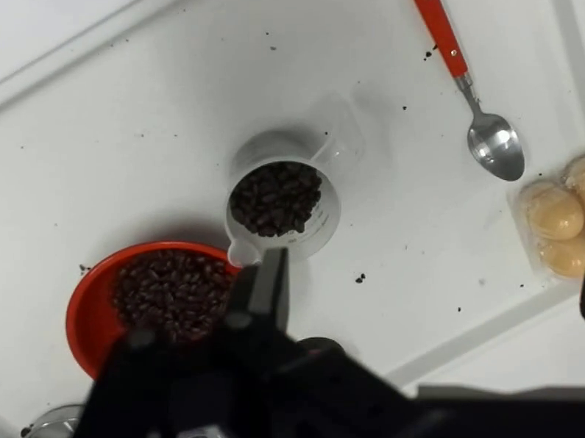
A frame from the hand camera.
Range to point <129, 21>? -> 14.9 inches, roughly.
Estimate the distance from the camera to point <443, 153>. -> I'd estimate 18.6 inches.
How much distance separates the camera from point <41, 48>? -> That's 15.8 inches.
how far apart point <41, 48> and point <129, 21> -> 2.9 inches or so.
hey which is further back, point <26, 364> or point <268, 70> -> I'd go with point <26, 364>.
Say how far point <443, 153> is from point <175, 247>. -> Estimated: 9.5 inches.
